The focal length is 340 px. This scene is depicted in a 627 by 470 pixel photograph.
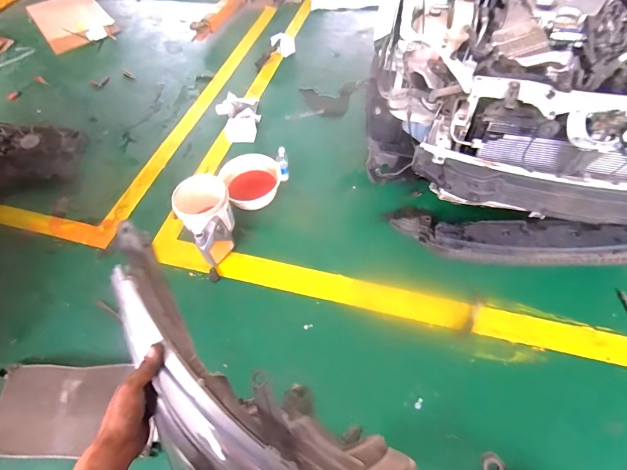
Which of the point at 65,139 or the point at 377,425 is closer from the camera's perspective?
the point at 377,425

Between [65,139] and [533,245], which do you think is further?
[65,139]

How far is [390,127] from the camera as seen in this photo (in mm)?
1765

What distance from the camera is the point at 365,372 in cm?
142.0

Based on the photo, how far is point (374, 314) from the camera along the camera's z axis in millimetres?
1539

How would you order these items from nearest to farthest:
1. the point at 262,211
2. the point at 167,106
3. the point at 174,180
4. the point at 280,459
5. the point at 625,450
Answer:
the point at 280,459 → the point at 625,450 → the point at 262,211 → the point at 174,180 → the point at 167,106

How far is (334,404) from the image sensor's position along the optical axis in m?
1.397

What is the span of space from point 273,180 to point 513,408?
4.860 feet

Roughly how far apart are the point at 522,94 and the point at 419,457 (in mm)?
1352

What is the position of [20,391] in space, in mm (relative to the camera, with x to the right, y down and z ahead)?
(-1177, 627, 1384)

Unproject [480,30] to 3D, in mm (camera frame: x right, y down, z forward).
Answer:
(655, -799, 1349)

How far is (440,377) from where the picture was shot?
1.375m

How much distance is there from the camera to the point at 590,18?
1306 mm

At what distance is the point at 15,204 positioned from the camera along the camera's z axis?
208.0 centimetres

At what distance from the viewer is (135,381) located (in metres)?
0.437

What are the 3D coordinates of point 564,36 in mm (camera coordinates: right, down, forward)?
(957, -760, 1317)

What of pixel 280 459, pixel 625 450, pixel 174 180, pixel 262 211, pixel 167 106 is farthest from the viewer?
pixel 167 106

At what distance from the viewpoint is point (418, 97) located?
1476mm

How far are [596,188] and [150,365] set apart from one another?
4.882 ft

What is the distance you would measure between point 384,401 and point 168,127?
84.95 inches

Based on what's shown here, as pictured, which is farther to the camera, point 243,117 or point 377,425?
point 243,117

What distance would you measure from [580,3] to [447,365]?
1491 millimetres

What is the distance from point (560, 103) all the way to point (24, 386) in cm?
228.6
